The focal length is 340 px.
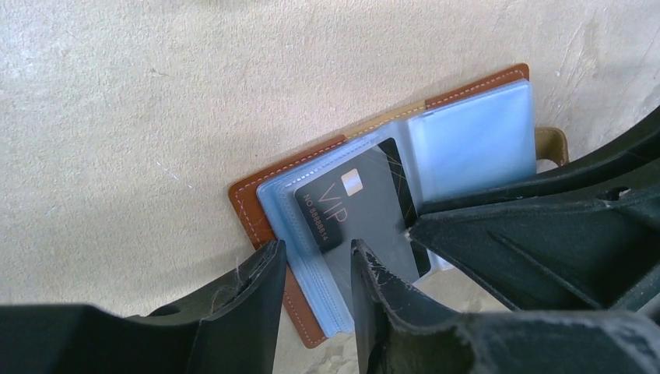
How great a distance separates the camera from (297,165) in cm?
14.8

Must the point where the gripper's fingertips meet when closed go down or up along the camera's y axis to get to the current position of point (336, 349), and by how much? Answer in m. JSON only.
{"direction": "down", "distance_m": 0.069}

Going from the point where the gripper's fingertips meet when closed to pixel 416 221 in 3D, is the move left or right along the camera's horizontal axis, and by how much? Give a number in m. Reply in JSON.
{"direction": "right", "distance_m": 0.050}

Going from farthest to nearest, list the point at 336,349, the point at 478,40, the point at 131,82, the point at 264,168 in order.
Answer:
the point at 336,349 → the point at 478,40 → the point at 264,168 → the point at 131,82

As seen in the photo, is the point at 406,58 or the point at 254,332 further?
the point at 406,58

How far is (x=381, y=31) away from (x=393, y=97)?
0.029 meters

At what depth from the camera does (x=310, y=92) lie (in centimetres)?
14.4

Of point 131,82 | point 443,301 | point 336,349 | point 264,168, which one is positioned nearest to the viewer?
point 131,82

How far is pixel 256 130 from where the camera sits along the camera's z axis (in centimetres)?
14.1

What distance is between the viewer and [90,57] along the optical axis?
0.113 metres

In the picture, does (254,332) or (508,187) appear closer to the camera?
(254,332)

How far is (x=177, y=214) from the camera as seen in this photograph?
0.140 meters

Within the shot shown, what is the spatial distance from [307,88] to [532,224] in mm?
110

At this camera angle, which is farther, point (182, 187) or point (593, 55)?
point (593, 55)

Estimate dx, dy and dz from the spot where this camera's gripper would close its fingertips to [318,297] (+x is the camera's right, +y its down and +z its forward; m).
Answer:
(0.000, 0.028, 0.019)

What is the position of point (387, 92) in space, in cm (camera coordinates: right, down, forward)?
(2.5, -4.6, 15.7)

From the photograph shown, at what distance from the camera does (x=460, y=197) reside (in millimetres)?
170

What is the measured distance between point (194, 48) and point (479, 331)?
13.1 centimetres

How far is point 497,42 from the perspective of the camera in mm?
172

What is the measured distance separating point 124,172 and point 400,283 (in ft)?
0.360

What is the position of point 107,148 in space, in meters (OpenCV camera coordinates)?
(-0.084, -0.015, 0.123)

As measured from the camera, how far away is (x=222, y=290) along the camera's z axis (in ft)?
0.282

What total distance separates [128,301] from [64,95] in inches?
3.39

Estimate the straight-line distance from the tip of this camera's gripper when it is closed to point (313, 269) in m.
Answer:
0.018

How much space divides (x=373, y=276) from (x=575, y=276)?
9.5 cm

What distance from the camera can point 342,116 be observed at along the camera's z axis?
0.153m

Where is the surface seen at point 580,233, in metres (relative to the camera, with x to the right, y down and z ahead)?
(0.096, 0.017, 0.130)
